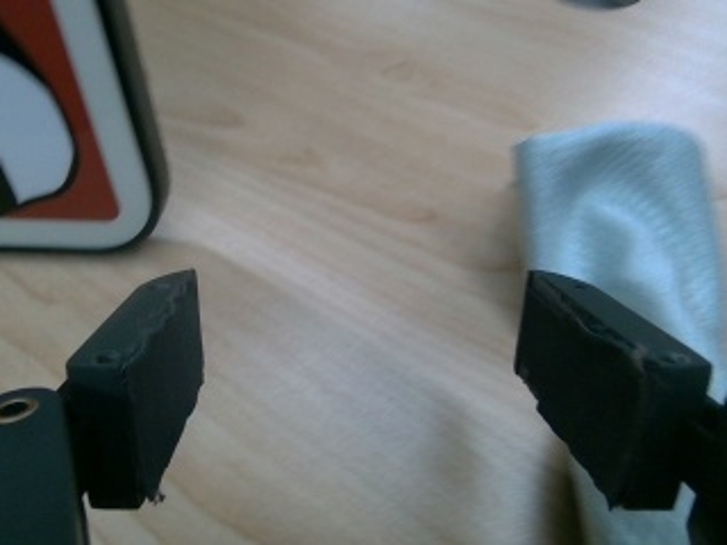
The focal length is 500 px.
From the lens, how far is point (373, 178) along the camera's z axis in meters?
0.177

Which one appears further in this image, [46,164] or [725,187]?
[725,187]

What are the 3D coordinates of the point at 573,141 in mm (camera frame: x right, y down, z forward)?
(57, -36, 141)

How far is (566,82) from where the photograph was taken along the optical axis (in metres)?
0.203

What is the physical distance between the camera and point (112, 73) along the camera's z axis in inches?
4.81

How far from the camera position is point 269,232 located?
6.48 inches

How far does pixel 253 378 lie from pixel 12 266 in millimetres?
93

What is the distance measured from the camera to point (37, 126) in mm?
129

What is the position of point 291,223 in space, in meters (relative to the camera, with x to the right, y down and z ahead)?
(-0.025, -0.017, 0.167)

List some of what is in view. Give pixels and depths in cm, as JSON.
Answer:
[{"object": "pale blue cloth", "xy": [623, 216], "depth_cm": 13.8}]

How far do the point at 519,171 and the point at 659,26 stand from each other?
0.444 feet

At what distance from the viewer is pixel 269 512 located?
0.405 ft

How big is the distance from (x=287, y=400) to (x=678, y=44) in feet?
0.708

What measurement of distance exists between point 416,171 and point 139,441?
0.452ft

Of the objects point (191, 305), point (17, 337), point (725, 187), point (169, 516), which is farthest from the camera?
point (725, 187)

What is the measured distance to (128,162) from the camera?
137mm

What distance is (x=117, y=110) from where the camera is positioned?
128 millimetres

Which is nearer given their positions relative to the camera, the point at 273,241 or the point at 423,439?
the point at 423,439
